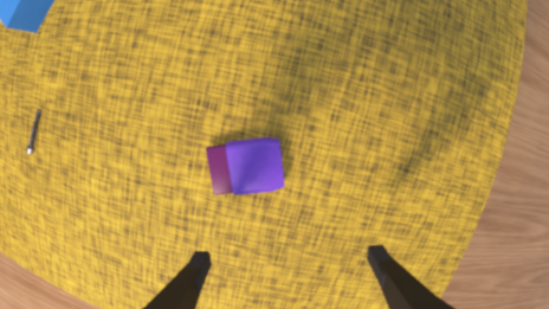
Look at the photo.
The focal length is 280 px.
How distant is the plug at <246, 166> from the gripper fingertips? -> about 4.8 cm
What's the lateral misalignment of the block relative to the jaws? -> 15.5 cm to the left
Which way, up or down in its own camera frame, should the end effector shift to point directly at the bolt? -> up
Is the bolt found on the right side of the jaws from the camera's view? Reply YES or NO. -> NO
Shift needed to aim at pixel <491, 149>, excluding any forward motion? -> 13.0 cm to the right; 4.4 cm up
